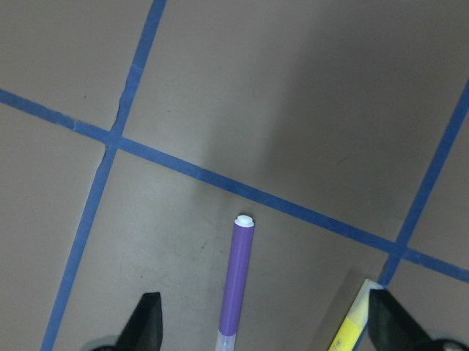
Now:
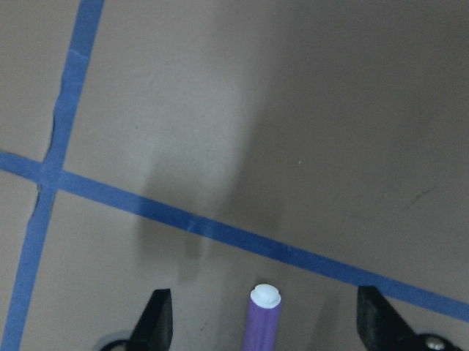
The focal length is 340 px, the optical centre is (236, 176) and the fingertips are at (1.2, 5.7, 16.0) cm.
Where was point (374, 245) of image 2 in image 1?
[314, 192]
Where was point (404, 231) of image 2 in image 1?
[333, 183]
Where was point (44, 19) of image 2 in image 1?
[118, 46]
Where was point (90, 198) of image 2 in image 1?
[137, 155]
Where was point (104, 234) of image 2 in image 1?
[144, 178]
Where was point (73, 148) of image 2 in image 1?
[129, 123]
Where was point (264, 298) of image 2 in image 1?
[243, 222]
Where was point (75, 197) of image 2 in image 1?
[128, 153]
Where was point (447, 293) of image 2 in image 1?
[363, 227]
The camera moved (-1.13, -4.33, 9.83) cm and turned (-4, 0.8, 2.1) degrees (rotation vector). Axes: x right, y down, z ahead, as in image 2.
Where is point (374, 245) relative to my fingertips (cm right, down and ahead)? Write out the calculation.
Match in image 1: (314, 192)
Lens distortion: small
Corrected for the turn = (314, 192) rotated by (4, -0.8, -2.1) degrees = (309, 165)
Shift in y = 165 - 245 = -80 px
Pixels from centre = 165 - 176 = -11 px
Depth = (focal length * move down - pixels from centre * move ahead) / shift = (340 * (-4.33) - (-11) * 9.83) / (-80) = (-1472.2 - (-108.13)) / (-80) = -1364.07 / (-80) = 17.1 cm
Right of the camera = (x - centre x) * depth / focal length = (374 - 236) * 17.1 / 340 = 6.9 cm
Down from the camera = (y - centre y) * depth / focal length = (245 - 176) * 17.1 / 340 = 3.5 cm
From the fingertips = (right, down, depth) - fingertips = (6.9, 3.5, 17.1) - (1.2, 5.7, 16.0) = (5.7, -2.2, 1.1) cm
Would the fingertips close on that exact spot? no
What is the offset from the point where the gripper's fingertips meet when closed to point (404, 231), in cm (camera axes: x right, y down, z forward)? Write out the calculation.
Match in image 1: (333, 183)
Lens distortion: small
Corrected for the turn = (333, 183) rotated by (4, -0.8, -2.1) degrees = (328, 156)
Shift in x = 328 - 404 = -76 px
Pixels from centre = 328 - 236 = 92 px
Depth = (focal length * move right - pixels from centre * move ahead) / shift = (340 * (-1.13) - 92 * 9.83) / (-76) = (-384.2 - 904.36) / (-76) = -1288.56 / (-76) = 17.0 cm
Right of the camera = (x - centre x) * depth / focal length = (404 - 236) * 17.0 / 340 = 8.4 cm
Down from the camera = (y - centre y) * depth / focal length = (231 - 176) * 17.0 / 340 = 2.8 cm
From the fingertips = (right, down, depth) - fingertips = (8.4, 2.8, 17.0) - (1.2, 5.7, 16.0) = (7.2, -2.9, 1.0) cm
Would the fingertips close on that exact spot? no
